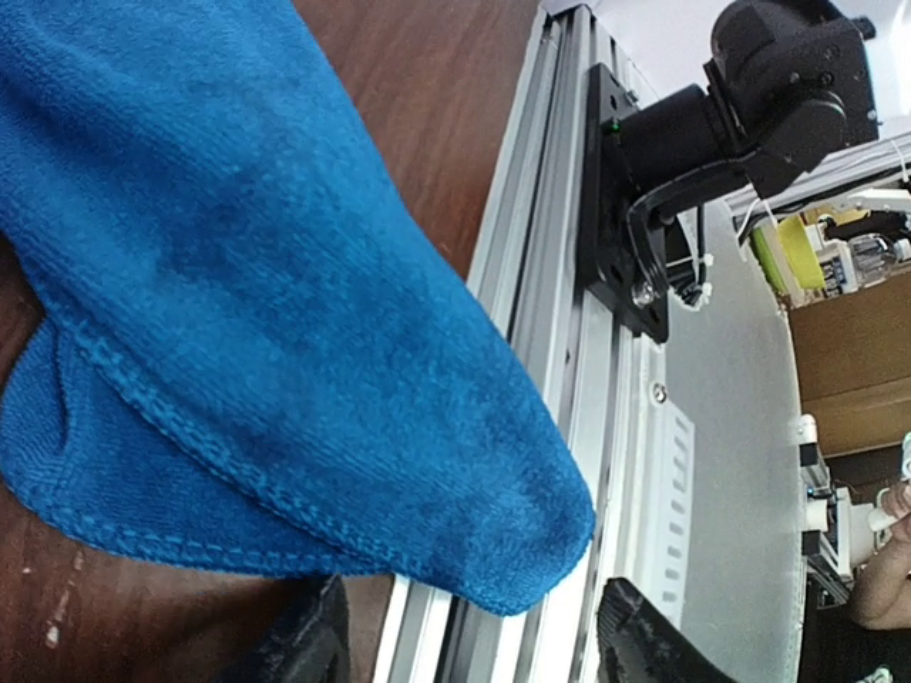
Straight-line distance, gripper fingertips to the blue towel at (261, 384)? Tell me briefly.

About 6.3 cm straight-line.

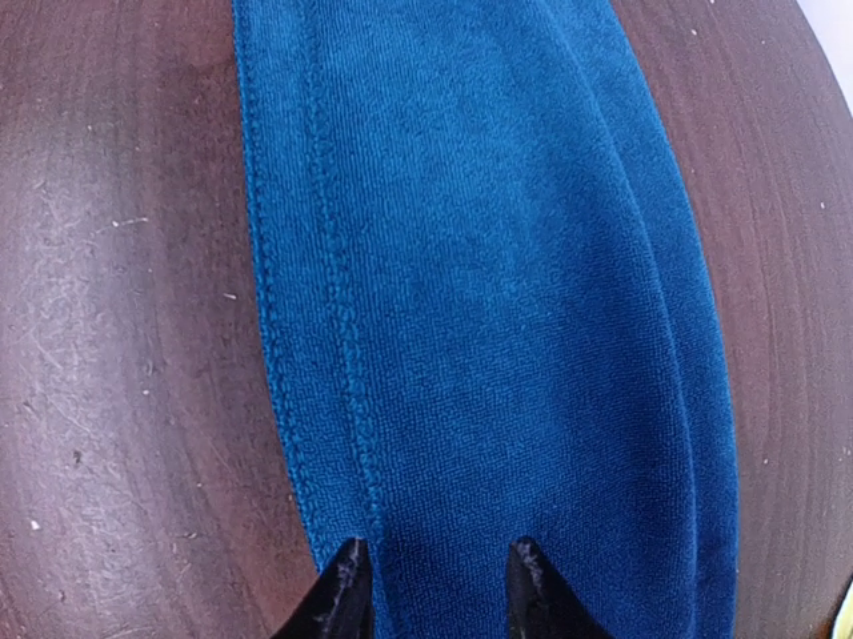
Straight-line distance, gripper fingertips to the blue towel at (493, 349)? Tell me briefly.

About 5.6 cm straight-line.

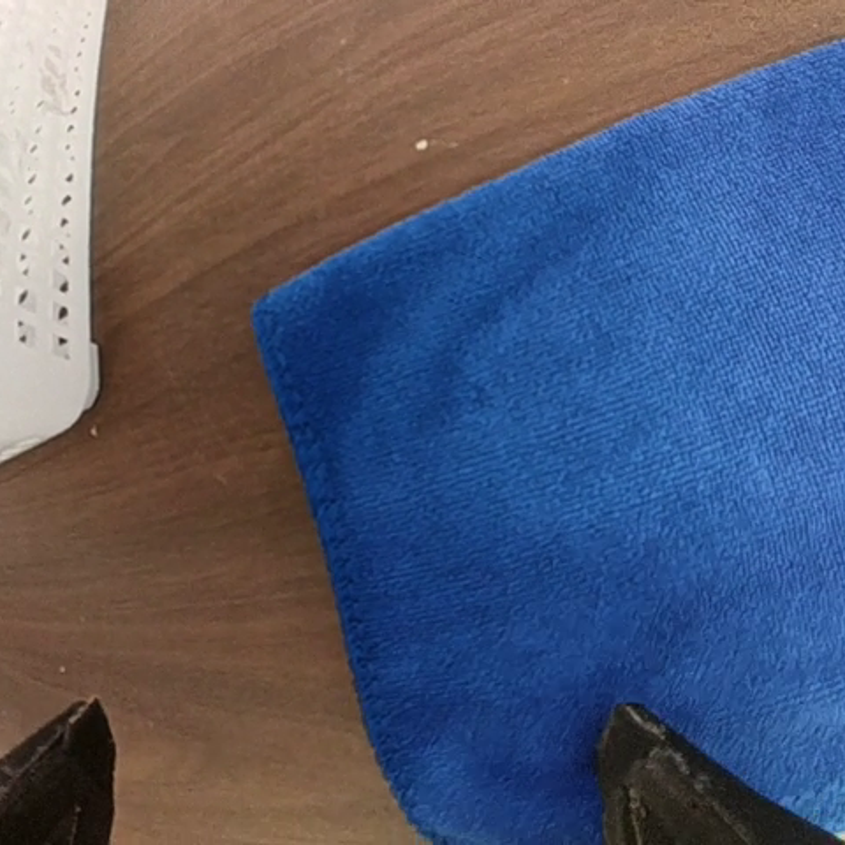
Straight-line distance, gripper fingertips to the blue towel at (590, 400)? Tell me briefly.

About 7.5 cm straight-line.

